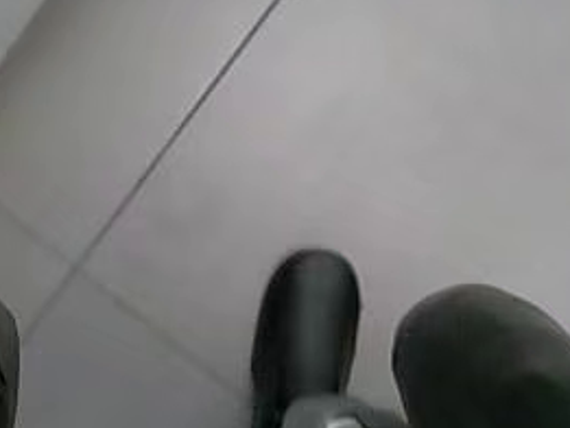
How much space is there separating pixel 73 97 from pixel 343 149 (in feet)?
0.626

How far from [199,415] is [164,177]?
0.561 feet

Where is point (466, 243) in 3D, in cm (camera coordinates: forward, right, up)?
(64.4, 12.3, -2.2)

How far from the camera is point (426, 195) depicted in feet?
2.098

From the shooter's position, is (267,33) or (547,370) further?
(267,33)

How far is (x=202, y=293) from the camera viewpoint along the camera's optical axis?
0.627m

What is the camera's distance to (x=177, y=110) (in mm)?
620

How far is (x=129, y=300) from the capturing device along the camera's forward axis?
62.0 centimetres

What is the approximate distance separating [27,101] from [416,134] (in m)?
0.269

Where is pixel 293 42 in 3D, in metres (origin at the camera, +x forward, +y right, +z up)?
(0.627, 0.004, 0.116)

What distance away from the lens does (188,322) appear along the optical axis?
0.626m

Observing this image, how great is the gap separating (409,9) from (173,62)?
16.4cm

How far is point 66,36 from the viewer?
2.003ft

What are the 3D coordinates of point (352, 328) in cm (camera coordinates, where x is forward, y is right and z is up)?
(62.3, 4.5, -8.0)

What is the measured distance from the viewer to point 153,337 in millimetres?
622

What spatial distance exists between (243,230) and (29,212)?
0.150 metres

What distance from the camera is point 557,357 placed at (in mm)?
84

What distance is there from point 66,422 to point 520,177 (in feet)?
1.181

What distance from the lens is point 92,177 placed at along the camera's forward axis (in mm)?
612

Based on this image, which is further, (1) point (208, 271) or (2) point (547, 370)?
(1) point (208, 271)
